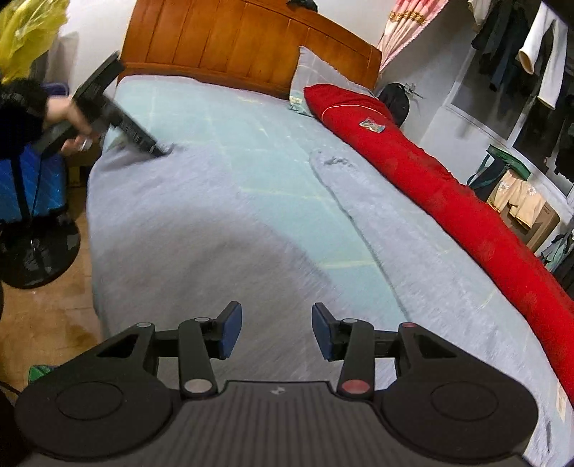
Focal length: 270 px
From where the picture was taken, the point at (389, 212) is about 0.563 meters away.
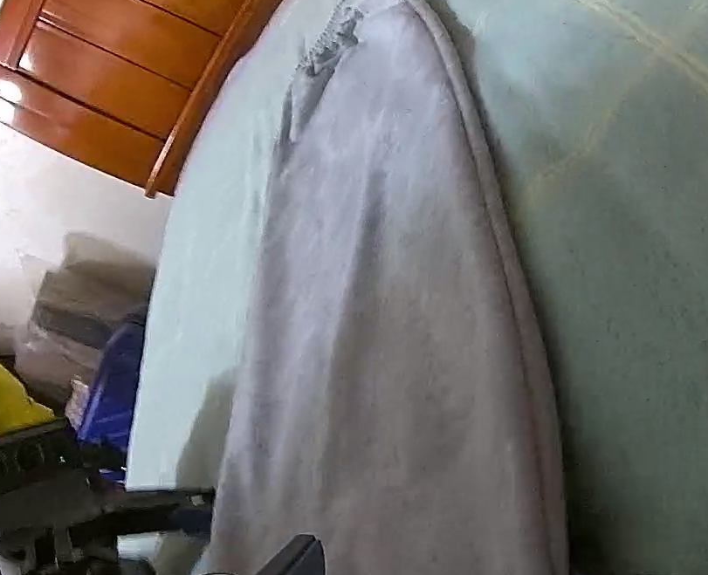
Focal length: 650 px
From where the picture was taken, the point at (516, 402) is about 0.164 meters away.
